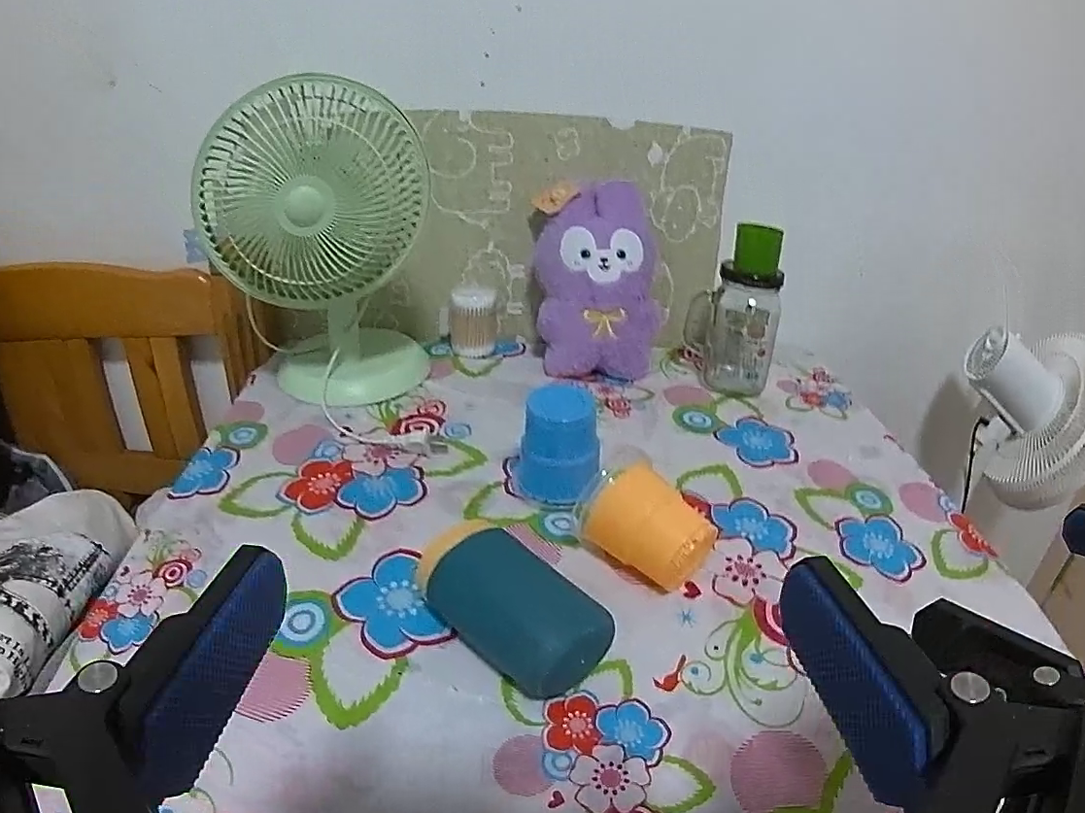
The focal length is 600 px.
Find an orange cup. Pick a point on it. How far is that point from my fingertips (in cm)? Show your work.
Where the fingertips would meet: at (527, 535), depth: about 13.1 cm
Orange cup: at (646, 524), depth: about 37.1 cm
Ahead = object depth - fingertip depth = 37.1 - 13.1 = 24.0 cm
Right of the fingertips: about 7.6 cm
Down from the fingertips: about 5.8 cm
Straight-line distance = sqrt(ahead^2 + right^2 + down^2) = sqrt(24.0^2 + 7.6^2 + 5.8^2) = 25.8 cm
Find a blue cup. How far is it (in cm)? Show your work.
Pixel: (559, 446)
Opposite edges: (548, 505), (573, 384)
Size in the image = sqrt((573 - 548)^2 + (505 - 384)^2) = 124 px
Physical size: about 9.5 cm
Depth = focal length * physical size / size in the image = 600 * 9.5 / 124 = 46.0 cm
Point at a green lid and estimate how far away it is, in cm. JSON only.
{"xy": [759, 250], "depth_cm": 58.5}
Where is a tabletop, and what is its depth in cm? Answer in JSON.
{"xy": [816, 480], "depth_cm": 50.0}
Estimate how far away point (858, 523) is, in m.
0.442
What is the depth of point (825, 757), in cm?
25.3
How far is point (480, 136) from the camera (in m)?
0.653
